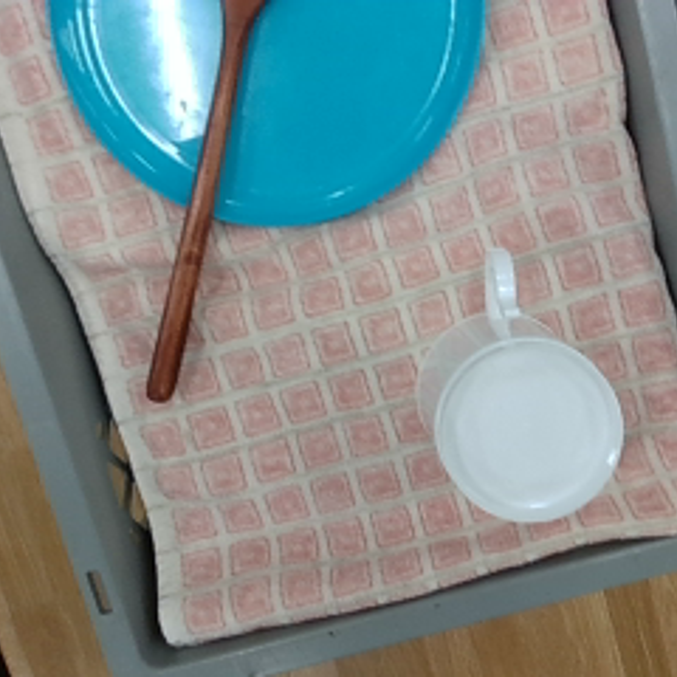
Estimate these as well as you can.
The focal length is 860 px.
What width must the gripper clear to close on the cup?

0.061 m

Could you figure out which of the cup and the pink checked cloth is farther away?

Looks like the pink checked cloth.

